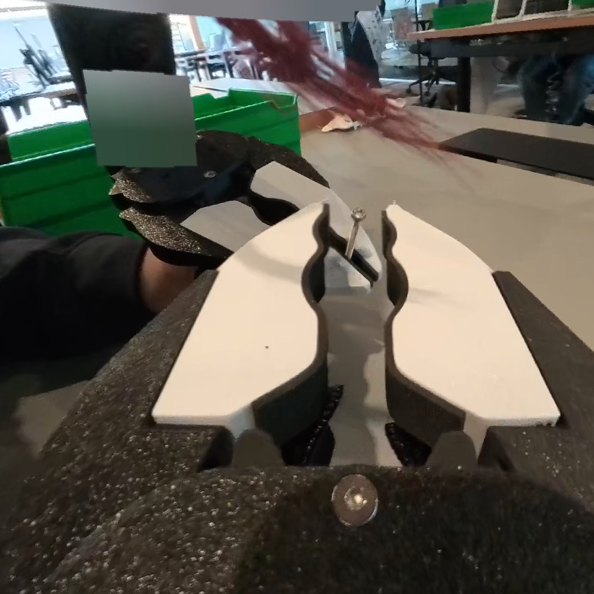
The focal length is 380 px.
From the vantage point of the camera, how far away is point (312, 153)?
1.819 ft

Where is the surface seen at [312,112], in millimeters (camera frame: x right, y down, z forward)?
(32, -349, 669)

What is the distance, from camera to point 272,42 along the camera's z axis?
0.08 m

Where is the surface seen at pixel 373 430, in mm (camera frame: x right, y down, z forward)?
(38, 60, 186)

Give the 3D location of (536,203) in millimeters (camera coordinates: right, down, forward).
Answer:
(222, -87, 310)

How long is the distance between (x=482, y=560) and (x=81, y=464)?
0.06 meters

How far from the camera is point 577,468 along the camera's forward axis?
54mm

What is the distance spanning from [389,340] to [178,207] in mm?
152

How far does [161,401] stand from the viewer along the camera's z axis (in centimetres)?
7.2

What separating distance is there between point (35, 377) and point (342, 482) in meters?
0.28

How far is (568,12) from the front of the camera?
1284 millimetres

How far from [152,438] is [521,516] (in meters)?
0.05

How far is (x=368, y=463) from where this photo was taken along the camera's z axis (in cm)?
17.5

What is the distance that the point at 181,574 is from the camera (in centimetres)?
5.0

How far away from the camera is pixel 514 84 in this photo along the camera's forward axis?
3619mm

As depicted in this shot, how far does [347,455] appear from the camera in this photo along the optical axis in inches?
7.10
